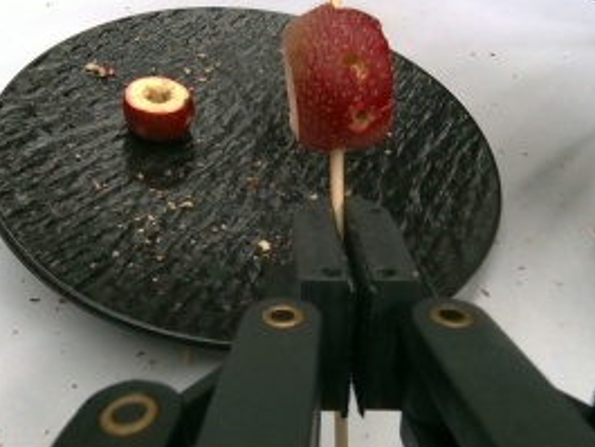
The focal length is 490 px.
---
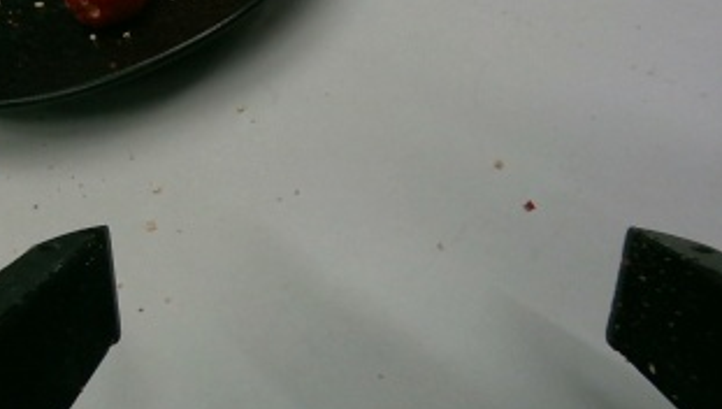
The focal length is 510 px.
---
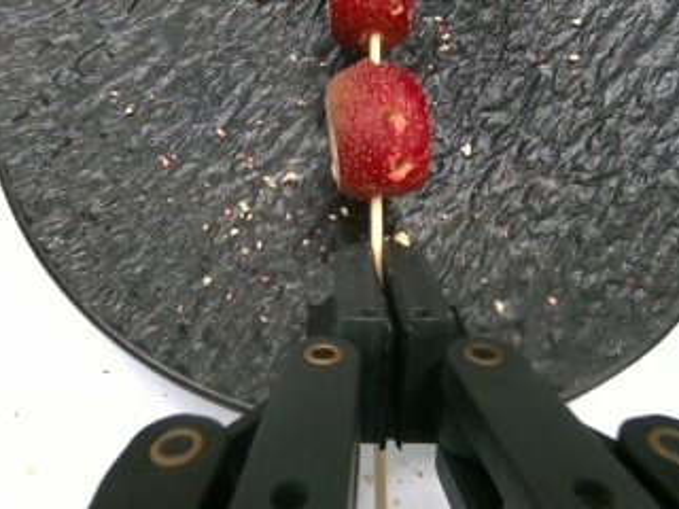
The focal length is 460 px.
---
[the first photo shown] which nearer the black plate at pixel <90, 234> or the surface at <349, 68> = surface at <349, 68>
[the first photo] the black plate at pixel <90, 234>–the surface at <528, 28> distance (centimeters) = 35.9
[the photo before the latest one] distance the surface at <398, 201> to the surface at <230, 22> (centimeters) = 8.0
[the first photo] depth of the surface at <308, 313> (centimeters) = 7.3
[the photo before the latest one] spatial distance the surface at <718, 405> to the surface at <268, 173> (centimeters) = 11.7
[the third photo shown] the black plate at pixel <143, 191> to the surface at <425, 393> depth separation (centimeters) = 3.8
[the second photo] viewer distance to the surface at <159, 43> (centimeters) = 16.6
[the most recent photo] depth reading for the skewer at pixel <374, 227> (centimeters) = 10.7
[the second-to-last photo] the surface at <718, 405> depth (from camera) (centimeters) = 7.5
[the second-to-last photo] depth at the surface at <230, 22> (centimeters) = 16.0
